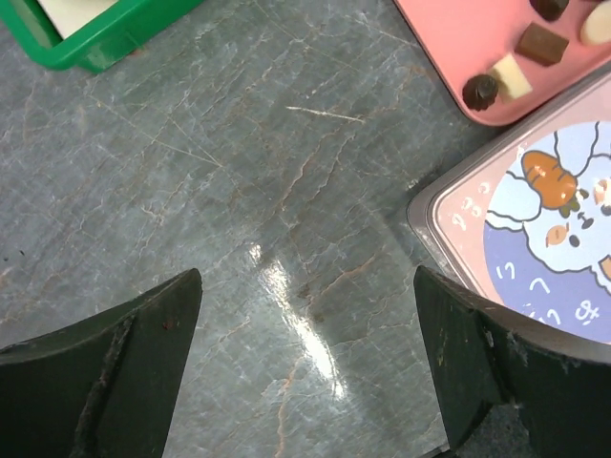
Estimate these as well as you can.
I'm wondering how far pixel (348, 391) is from pixel (136, 238). I need it in metres.
Answer:
0.232 m
From this vantage point, how far off is pixel (537, 392)? I need it in metres.
Answer:
0.069 m
Find the depth of pixel (136, 238). I need it in metres.
Answer:
0.323 m
So how far away from us is pixel (262, 441) in this picture? I need it in metres.
Answer:
0.335 m
